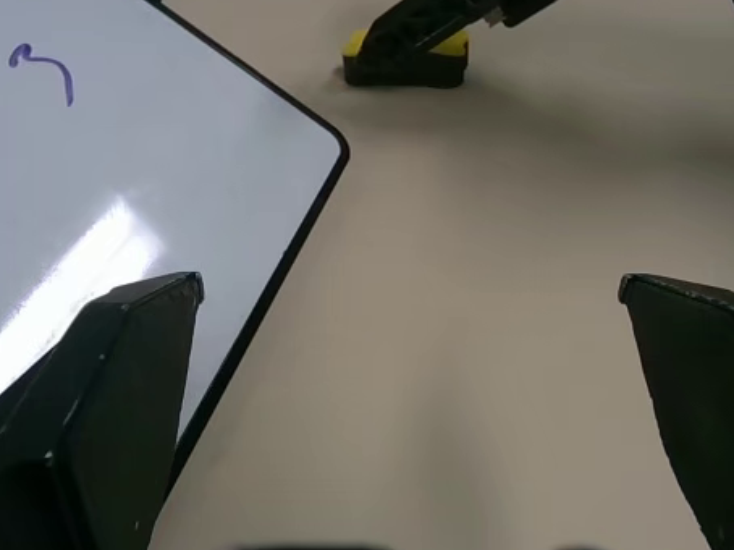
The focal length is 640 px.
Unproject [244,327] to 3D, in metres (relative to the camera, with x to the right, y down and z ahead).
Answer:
(-0.039, 0.017, 0.205)

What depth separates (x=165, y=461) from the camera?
86 mm

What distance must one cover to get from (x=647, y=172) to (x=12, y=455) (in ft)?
1.056

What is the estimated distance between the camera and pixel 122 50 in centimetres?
23.6

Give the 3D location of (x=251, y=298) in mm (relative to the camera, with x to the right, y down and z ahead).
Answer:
(-38, 8, 212)

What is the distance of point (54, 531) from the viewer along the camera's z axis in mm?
63

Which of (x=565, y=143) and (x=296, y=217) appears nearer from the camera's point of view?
(x=296, y=217)

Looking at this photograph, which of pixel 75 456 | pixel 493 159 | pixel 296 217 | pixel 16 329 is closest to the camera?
pixel 75 456

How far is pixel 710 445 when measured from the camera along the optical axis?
7.9 cm

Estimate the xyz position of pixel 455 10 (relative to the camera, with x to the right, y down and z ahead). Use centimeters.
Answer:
(4.5, -13.5, 31.6)

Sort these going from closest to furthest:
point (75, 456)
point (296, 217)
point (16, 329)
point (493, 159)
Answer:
point (75, 456)
point (16, 329)
point (296, 217)
point (493, 159)

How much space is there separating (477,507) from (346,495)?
0.042m

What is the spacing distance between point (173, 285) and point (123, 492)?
0.106 feet

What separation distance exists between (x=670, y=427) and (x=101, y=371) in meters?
0.075

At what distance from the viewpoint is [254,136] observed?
0.250 meters

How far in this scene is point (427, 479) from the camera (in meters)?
0.212

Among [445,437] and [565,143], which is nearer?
[445,437]

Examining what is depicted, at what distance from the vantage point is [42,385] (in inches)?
2.55

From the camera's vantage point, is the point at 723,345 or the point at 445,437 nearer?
the point at 723,345

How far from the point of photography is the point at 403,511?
204 millimetres

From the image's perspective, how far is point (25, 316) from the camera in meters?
0.170

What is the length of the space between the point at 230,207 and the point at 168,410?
148mm

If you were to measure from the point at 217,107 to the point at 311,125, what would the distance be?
0.133 ft
